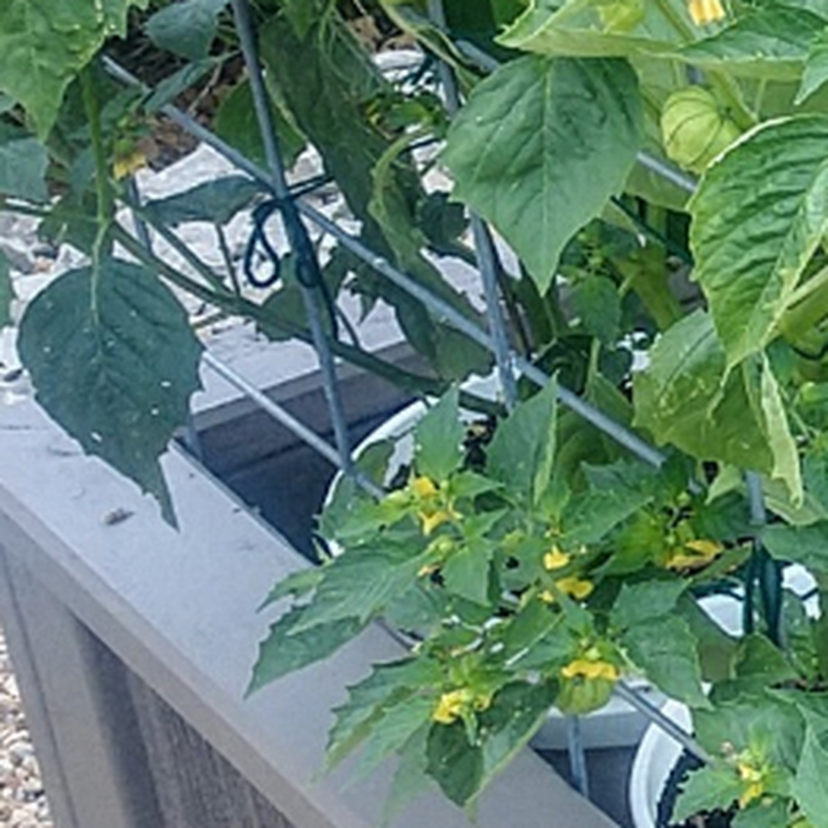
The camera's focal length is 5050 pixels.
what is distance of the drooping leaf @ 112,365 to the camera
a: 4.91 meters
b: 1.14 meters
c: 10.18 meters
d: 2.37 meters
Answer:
d
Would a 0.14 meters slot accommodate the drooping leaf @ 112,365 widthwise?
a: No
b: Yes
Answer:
b
